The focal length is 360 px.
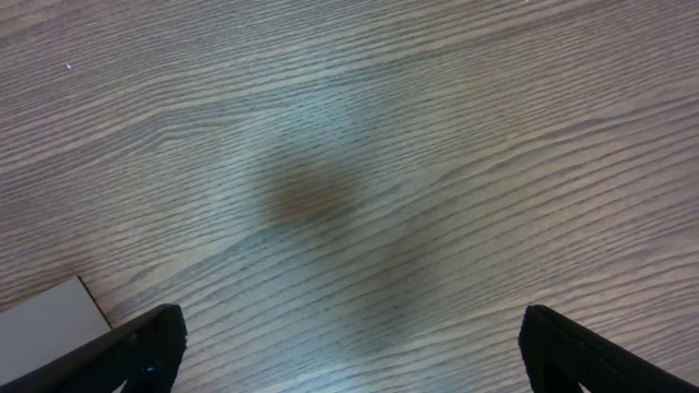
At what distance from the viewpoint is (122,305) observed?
0.848 feet

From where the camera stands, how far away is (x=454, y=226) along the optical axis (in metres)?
0.273

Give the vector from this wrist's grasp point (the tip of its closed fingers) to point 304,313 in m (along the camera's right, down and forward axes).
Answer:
(-0.032, 0.056, 0.176)

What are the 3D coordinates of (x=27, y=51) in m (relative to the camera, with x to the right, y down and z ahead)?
(-0.214, -0.096, 0.236)

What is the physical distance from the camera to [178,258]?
25.9cm

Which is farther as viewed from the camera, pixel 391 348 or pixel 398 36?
pixel 391 348

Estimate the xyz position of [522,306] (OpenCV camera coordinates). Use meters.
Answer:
(0.143, 0.090, 0.285)

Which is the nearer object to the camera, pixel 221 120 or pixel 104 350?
pixel 104 350

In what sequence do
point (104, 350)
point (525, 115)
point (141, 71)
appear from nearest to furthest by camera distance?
point (104, 350), point (141, 71), point (525, 115)

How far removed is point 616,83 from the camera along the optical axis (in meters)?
0.273

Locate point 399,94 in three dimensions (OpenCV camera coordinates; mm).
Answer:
(39, -74, 260)

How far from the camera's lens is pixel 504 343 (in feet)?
0.942

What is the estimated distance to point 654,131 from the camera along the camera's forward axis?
0.916ft

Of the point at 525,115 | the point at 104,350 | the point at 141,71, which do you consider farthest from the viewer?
the point at 525,115

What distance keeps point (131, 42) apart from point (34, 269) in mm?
176

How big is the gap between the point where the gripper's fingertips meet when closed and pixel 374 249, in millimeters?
177

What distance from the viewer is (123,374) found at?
0.237 ft

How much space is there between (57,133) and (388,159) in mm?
233

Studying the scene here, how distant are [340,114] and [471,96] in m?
0.099

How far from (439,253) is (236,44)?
0.214 metres

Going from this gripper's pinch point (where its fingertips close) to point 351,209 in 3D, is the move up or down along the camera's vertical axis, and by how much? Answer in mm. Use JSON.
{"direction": "up", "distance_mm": 24}

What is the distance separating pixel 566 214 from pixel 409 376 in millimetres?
180

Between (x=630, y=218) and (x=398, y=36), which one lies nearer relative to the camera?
(x=398, y=36)

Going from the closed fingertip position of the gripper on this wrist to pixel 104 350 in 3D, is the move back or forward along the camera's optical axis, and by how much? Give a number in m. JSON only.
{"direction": "back", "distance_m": 0.028}

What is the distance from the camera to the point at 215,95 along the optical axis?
249mm

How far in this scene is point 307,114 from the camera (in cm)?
25.6

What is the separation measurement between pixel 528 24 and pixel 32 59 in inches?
13.79
